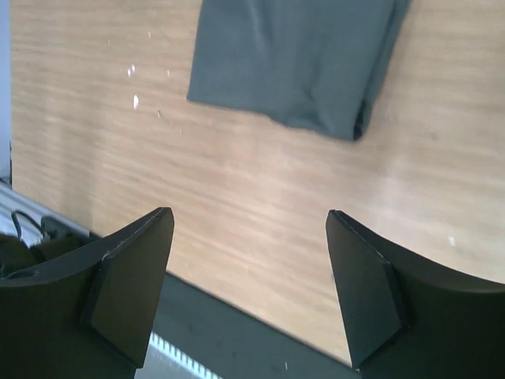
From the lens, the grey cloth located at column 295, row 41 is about 31 cm away.
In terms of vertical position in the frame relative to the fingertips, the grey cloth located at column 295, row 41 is further up.
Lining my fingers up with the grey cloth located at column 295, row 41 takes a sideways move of 4 cm to the right.
